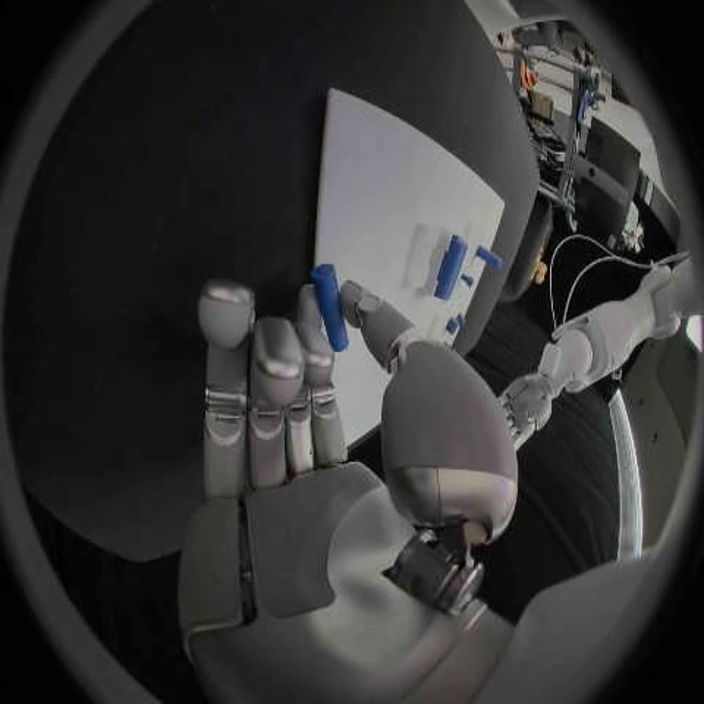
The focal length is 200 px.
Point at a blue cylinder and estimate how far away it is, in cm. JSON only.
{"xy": [451, 267], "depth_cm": 20.0}
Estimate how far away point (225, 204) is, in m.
0.088
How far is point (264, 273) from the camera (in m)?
0.125
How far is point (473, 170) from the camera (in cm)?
17.9
